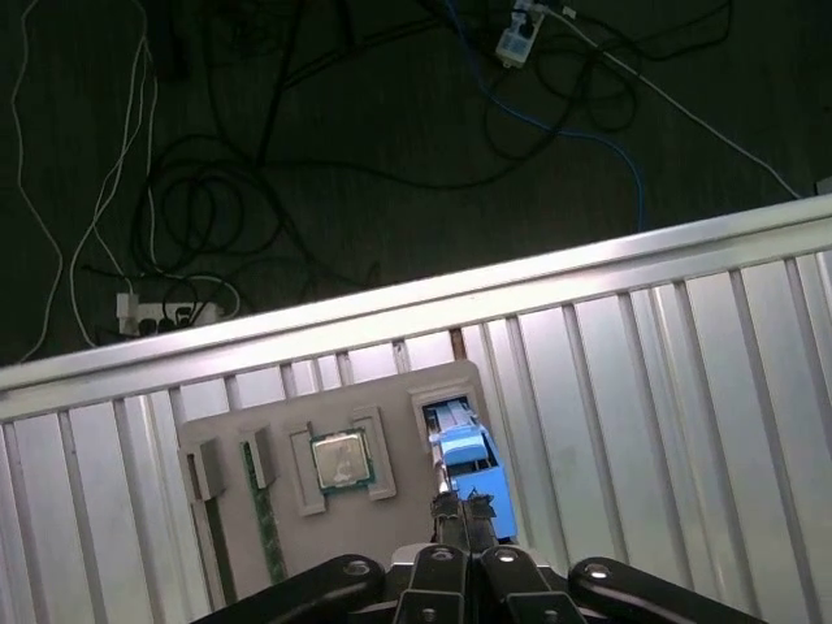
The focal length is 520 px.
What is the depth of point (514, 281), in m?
0.352
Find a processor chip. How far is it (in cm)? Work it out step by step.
Position in the image: (342, 462)
Endpoints: (336, 433), (347, 486)
Span in pixels = √((347 − 336)² + (486 − 433)²) = 54 px
True span ≈ 3.5 cm
Depth = focal length × true span ÷ span in pixels = 520 × 3.5 ÷ 54 = 33.7 cm
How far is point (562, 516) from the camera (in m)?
0.344
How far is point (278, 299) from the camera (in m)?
1.159
